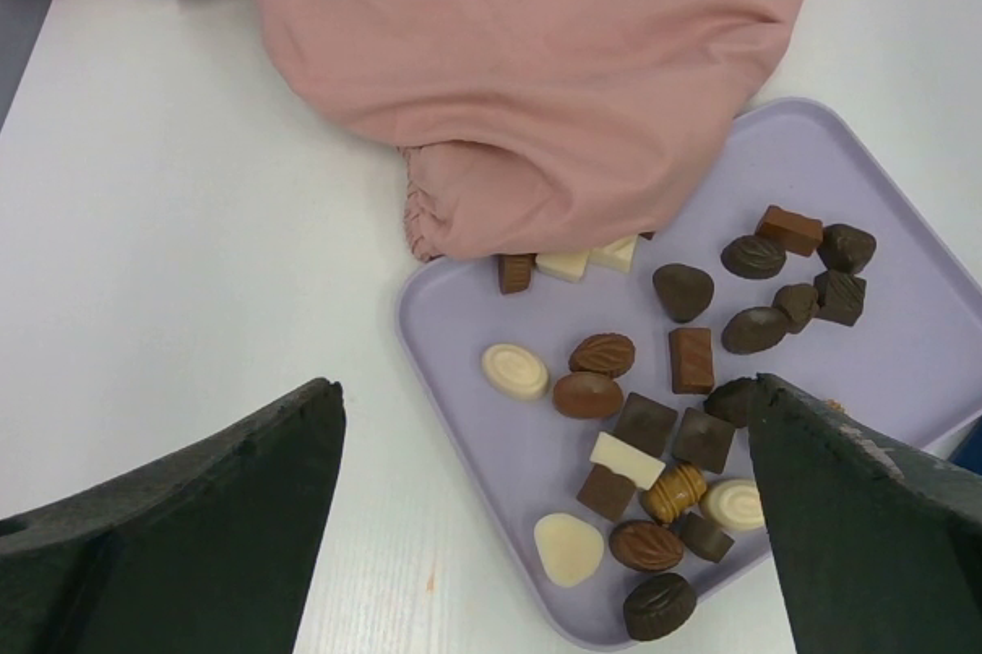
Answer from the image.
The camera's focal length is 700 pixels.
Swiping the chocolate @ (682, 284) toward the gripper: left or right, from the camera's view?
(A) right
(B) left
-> (B) left
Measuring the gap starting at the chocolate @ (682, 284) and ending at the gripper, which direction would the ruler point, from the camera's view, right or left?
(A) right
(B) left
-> (B) left
